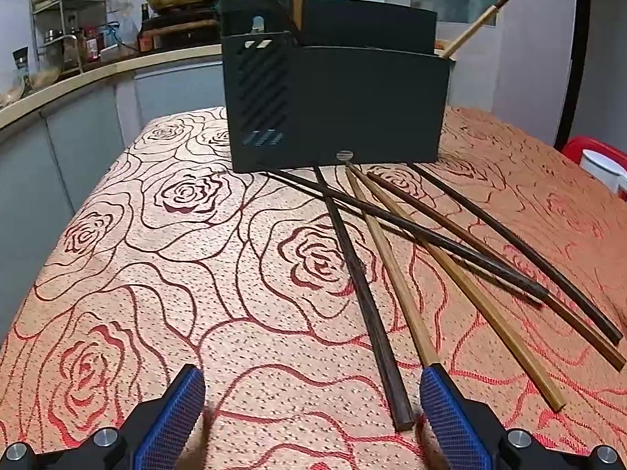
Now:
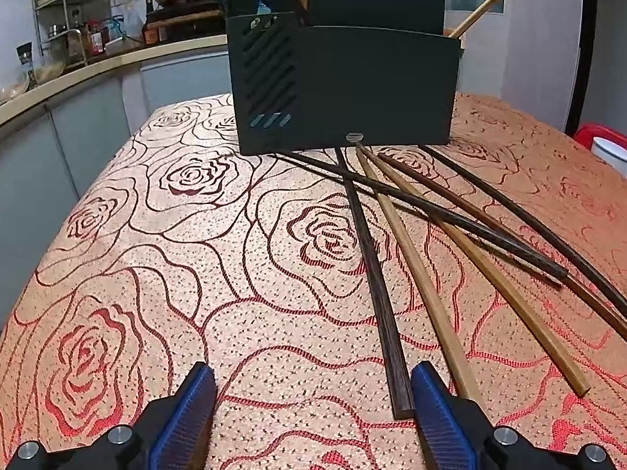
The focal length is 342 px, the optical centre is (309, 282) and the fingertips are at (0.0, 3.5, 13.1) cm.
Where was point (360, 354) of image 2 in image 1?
[346, 372]
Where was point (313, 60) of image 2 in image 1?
[306, 80]
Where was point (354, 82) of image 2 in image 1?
[346, 101]
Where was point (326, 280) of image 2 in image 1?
[314, 301]
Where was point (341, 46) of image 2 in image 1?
[334, 66]
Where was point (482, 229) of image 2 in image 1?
[466, 250]
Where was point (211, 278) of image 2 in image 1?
[205, 298]
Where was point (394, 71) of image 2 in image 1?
[385, 91]
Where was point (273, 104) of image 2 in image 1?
[266, 121]
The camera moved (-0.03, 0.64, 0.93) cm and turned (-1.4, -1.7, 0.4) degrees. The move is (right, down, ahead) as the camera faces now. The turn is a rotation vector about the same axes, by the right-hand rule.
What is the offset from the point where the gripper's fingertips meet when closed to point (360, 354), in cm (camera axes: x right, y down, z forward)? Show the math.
Same point in image 1: (346, 372)
Lens distortion: small
Without the rotation = (346, 372) rotated by (1.4, 1.7, -0.4) degrees = (357, 363)
Parallax in y = 363 - 354 = 9 px, too small to triangulate
Depth by eye ≈ 13.4 cm
Right of the camera = (x - centre x) · depth / focal length = (360 - 309) · 13.4 / 342 = 2.0 cm
Down from the camera = (y - centre y) · depth / focal length = (354 - 282) · 13.4 / 342 = 2.8 cm
From the fingertips = (right, down, depth) - fingertips = (2.0, 2.8, 13.4) - (0.0, 3.5, 13.1) = (2.0, -0.7, 0.3) cm
If I closed now, would that point be between the fingertips? maybe
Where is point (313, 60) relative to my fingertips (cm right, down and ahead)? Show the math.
Same point in image 1: (306, 80)
Lens distortion: too large to triangulate
Depth by eye ≈ 23.5 cm
Right of the camera ≈ 0.3 cm
Down from the camera ≈ -18.0 cm
From the fingertips = (right, down, depth) - fingertips = (0.3, -18.0, 23.5) - (0.0, 3.5, 13.1) = (0.3, -21.5, 10.4) cm
If I closed now, would that point be between the fingertips? no
